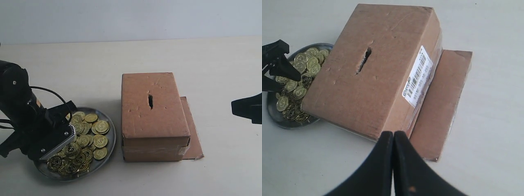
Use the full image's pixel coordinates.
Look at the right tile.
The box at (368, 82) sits 26 cm from the camera.
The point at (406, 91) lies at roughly 25 cm from the camera.
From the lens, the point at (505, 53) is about 34 cm away.
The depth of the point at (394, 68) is 26 cm.
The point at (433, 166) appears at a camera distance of 29 cm.
